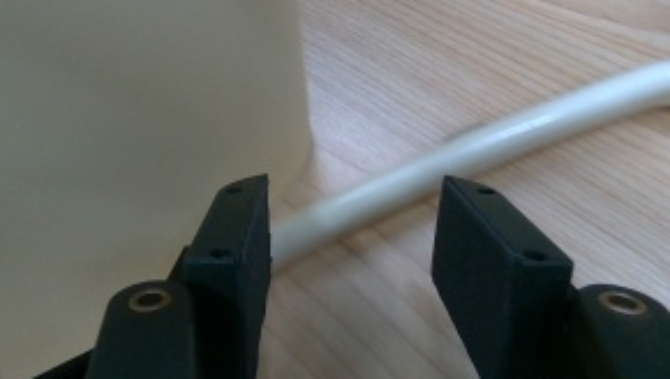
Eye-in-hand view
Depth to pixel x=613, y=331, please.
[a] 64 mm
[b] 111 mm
a
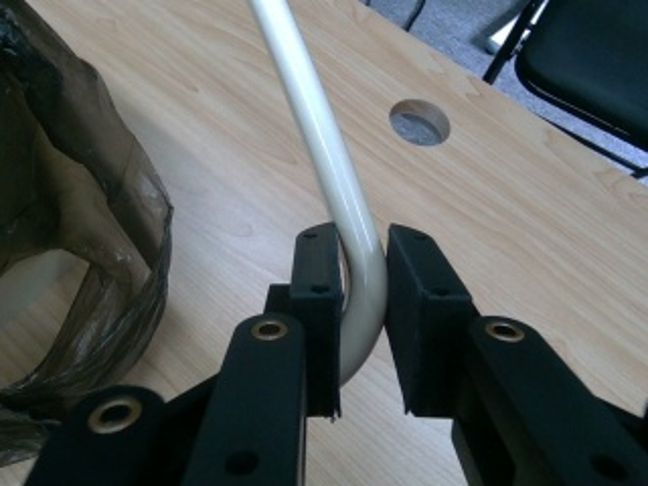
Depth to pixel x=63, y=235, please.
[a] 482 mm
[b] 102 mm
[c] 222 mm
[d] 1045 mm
c
